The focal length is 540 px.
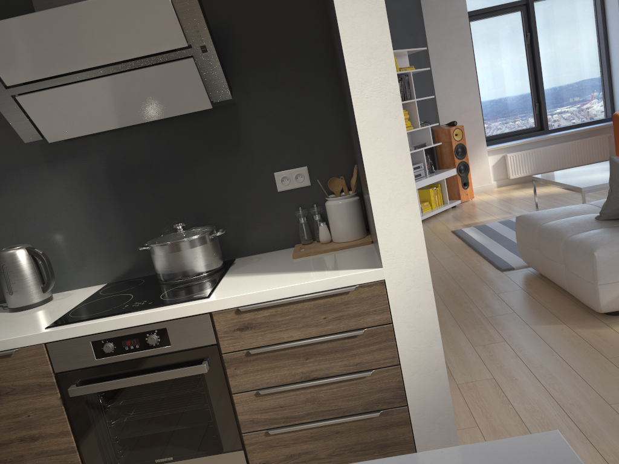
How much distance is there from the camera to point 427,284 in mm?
1780

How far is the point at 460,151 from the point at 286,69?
5.23 metres

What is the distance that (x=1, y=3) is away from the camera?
87.6 inches

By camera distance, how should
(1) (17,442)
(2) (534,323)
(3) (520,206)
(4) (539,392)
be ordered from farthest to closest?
(3) (520,206)
(2) (534,323)
(4) (539,392)
(1) (17,442)

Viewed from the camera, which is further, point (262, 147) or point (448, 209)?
point (448, 209)

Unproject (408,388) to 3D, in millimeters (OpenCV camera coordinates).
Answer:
(344, 542, 1853)

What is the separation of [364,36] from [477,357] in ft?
6.19

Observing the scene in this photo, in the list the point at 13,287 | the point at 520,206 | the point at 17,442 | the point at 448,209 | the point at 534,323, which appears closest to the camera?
the point at 17,442

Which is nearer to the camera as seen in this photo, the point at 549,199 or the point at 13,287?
the point at 13,287

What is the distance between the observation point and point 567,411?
2.22 meters

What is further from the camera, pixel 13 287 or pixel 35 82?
pixel 13 287

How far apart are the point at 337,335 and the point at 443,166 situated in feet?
18.8

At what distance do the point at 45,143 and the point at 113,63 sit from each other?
0.56 meters

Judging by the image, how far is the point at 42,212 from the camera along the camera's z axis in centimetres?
239

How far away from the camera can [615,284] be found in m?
2.86

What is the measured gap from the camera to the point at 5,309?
7.73ft

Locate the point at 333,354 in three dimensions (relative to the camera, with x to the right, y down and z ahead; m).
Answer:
(0.08, 0.42, 1.84)

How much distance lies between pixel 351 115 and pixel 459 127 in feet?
18.0

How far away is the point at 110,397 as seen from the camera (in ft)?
6.22

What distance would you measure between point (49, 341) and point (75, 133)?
2.89 feet

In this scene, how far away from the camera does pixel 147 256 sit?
95.1 inches

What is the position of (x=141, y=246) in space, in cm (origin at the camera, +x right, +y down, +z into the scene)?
(-70, 6, 222)

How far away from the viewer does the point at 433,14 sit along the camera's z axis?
23.6 ft
